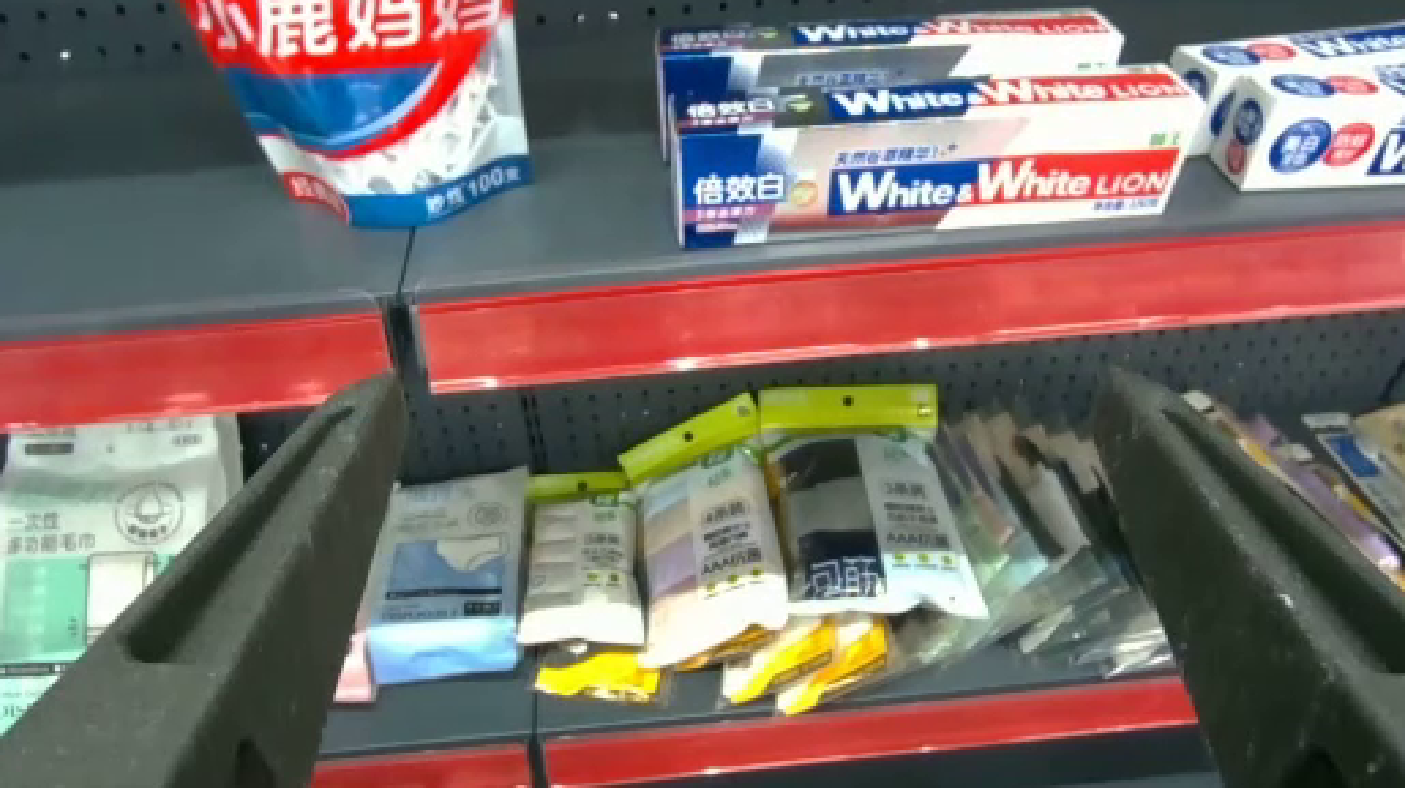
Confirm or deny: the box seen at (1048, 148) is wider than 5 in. No
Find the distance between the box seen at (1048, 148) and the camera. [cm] 38.2 cm.
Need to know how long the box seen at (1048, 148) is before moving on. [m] Approximately 0.220 m.
